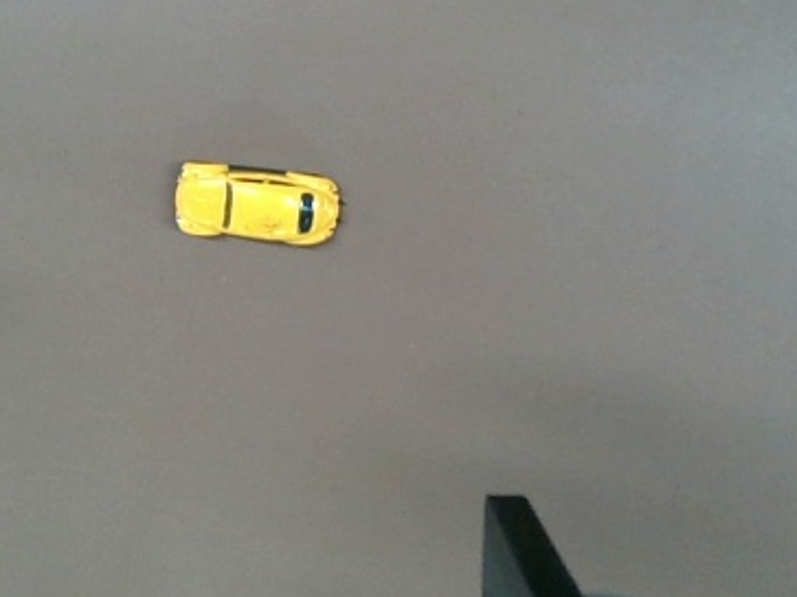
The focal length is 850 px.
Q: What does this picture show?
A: A small yellow toy car sits on a plain grey-brown surface, with a dark gripper part poking in at the bottom edge.
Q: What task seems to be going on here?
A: The gripper may be about to pick up the toy car.
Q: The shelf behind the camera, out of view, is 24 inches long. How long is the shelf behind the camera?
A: 24 inches
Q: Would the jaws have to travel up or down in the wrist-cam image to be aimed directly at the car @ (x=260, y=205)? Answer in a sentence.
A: Go up.
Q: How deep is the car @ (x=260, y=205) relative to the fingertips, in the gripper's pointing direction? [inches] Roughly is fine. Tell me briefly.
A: Approximately 15 in.
